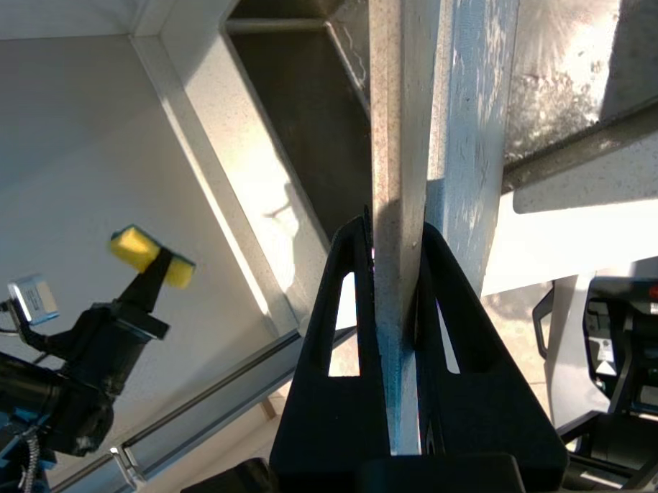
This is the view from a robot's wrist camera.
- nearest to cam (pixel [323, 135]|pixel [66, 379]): pixel [66, 379]
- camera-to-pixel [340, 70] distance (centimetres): 81.7
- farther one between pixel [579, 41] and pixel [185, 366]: pixel [185, 366]
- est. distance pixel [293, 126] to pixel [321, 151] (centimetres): 6.0
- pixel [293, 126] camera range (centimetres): 73.1
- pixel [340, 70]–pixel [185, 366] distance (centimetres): 56.0
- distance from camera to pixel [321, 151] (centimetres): 75.2
